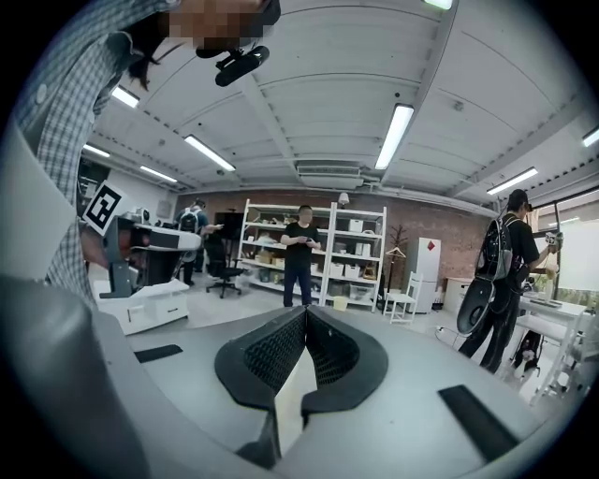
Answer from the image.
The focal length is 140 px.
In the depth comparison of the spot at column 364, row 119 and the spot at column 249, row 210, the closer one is the spot at column 364, row 119.
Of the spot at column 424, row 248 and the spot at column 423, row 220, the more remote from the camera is the spot at column 423, row 220.
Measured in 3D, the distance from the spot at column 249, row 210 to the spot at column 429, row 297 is 4.66 m.
